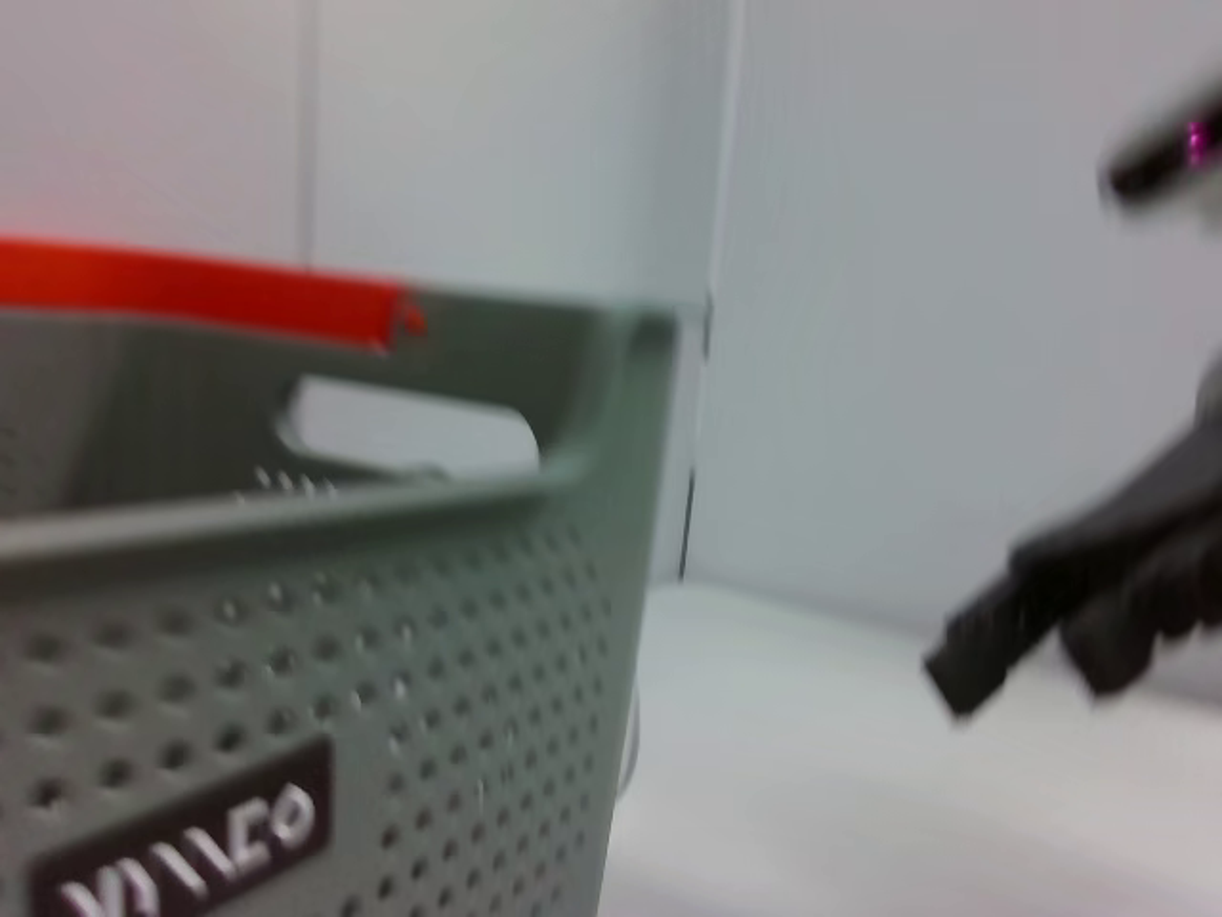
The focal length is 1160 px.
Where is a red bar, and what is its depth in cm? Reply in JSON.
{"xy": [48, 276], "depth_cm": 40.8}
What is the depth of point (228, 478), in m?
0.429
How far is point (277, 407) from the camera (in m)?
0.419
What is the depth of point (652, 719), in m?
0.575
